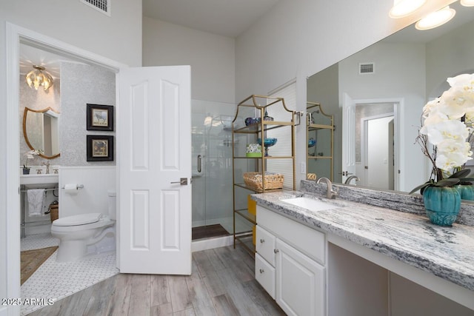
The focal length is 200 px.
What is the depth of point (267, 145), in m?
2.123
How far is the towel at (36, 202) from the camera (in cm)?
274.8
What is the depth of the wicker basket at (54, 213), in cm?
296.1
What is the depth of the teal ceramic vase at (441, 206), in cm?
90.3
